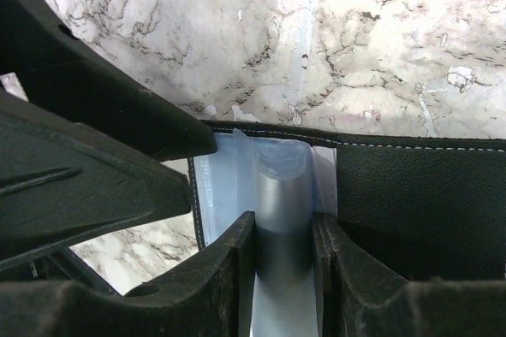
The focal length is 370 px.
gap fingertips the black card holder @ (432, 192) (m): 0.057
